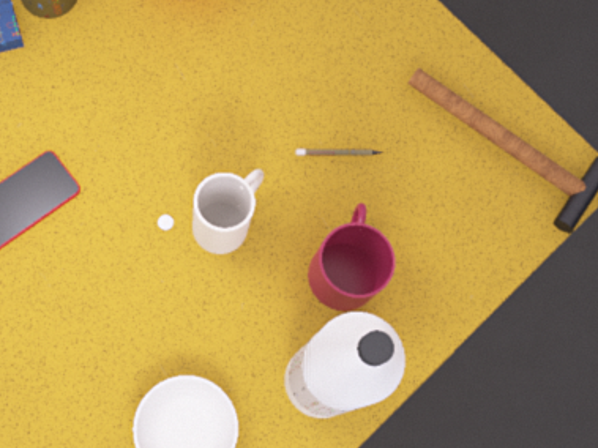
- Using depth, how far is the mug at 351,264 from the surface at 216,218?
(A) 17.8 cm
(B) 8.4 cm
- A
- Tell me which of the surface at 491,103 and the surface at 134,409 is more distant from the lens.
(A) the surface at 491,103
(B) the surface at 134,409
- A
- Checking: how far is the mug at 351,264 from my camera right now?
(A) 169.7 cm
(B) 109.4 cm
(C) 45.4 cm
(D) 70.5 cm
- B
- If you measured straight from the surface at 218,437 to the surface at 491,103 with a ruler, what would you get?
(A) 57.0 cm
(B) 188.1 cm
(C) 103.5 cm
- A
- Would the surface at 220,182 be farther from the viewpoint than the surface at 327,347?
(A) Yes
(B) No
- A
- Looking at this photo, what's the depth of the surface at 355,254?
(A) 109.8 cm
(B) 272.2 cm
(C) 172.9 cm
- A
